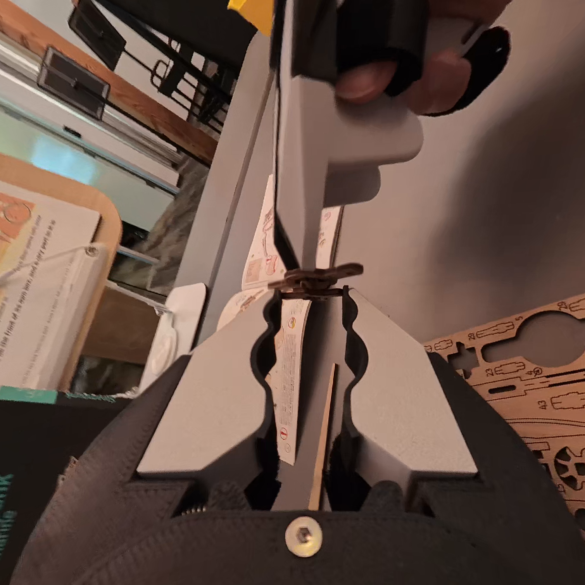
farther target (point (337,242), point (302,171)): Point (337,242)
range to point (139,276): 4.452 meters
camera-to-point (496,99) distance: 0.193 meters
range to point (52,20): 4.006 meters
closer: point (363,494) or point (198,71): Point (363,494)
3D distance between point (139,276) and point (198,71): 3.251 meters
